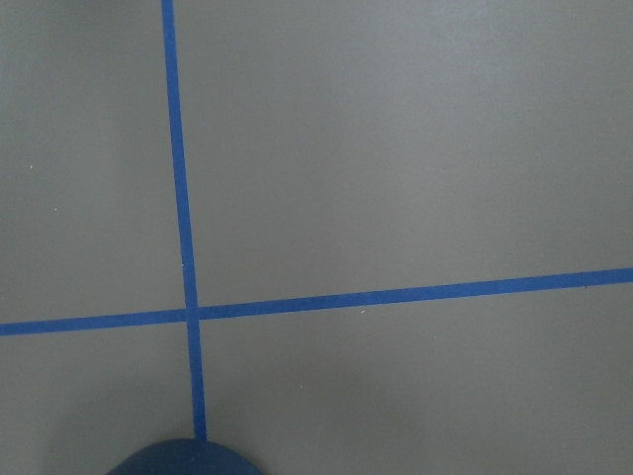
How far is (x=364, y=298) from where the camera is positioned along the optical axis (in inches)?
13.53

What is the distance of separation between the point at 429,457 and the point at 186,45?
0.372m

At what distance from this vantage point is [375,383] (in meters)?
0.339

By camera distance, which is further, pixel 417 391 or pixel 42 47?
pixel 42 47

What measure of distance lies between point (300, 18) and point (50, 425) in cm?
38.5

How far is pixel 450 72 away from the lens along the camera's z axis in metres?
0.345

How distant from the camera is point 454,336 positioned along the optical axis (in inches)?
13.14

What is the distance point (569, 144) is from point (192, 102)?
11.43 inches

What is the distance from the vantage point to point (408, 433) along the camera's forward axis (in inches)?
13.13

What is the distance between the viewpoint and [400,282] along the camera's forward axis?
1.119 ft

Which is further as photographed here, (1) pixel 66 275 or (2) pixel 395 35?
(1) pixel 66 275

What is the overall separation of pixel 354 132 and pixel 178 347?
8.57 inches

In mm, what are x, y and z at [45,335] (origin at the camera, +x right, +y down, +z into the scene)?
(-223, 82, 374)

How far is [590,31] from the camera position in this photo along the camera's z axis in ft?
1.096

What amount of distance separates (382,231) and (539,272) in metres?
0.116

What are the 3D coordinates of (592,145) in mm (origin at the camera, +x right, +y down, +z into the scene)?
(200, -65, 329)

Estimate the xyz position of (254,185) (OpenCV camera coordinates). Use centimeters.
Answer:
(-4.9, -4.0, 36.0)

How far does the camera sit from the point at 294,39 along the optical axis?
1.189 ft

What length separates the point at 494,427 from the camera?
0.326 metres

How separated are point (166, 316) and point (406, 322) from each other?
0.616ft
